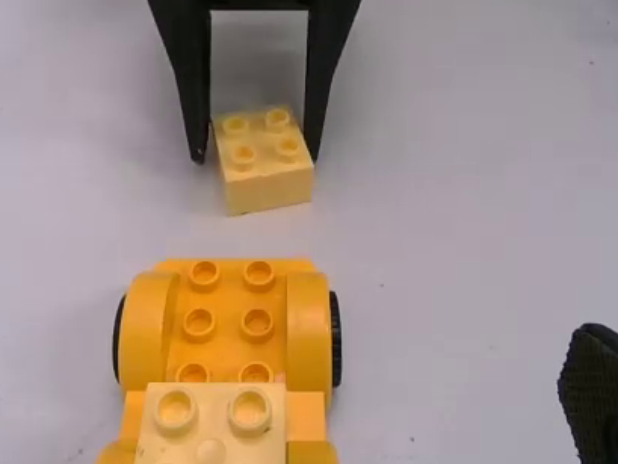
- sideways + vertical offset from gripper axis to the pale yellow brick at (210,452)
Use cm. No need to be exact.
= left 1, down 4
